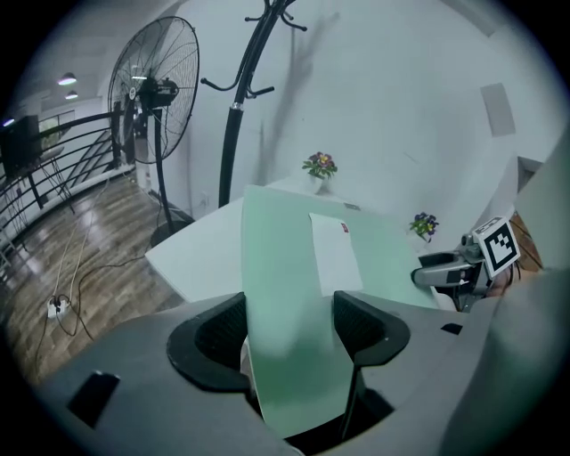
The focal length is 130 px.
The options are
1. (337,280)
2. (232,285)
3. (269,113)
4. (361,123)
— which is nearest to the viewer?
(337,280)

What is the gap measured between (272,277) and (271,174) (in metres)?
0.644

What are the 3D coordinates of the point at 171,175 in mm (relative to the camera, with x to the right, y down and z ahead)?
(-1038, -461, 923)

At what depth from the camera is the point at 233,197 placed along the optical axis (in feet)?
2.620

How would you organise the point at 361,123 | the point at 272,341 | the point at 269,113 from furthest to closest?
the point at 269,113, the point at 361,123, the point at 272,341

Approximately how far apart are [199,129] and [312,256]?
1021 mm

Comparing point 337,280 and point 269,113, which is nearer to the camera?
point 337,280

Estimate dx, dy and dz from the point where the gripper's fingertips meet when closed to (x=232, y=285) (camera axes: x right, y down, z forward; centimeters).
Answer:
(-8.4, 2.5, 5.5)

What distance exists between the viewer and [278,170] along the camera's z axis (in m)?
0.633

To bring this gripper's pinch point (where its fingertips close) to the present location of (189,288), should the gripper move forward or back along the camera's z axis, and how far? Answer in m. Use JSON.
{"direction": "forward", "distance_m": 0.028}

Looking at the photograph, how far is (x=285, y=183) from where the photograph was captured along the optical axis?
50.3cm

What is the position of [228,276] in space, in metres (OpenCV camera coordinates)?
(-0.084, 0.069, 0.172)

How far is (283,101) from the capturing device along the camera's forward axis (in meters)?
0.466

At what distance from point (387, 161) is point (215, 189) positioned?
0.981 m

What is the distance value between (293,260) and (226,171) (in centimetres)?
51.2

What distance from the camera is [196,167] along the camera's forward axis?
2.598ft

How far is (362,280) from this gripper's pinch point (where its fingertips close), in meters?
0.060

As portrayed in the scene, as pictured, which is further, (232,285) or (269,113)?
(269,113)

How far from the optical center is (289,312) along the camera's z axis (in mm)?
84

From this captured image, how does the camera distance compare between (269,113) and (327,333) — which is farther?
(269,113)

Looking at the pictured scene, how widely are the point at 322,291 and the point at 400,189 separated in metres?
0.637

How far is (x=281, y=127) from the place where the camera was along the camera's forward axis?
0.528m

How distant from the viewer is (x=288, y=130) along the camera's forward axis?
1.730ft

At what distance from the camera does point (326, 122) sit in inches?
18.26

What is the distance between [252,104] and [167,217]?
1.084 metres

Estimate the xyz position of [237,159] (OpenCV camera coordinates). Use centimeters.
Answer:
(-28.5, -37.1, 67.1)

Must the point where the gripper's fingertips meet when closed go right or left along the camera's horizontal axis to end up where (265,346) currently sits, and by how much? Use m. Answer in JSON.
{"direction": "left", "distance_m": 0.023}
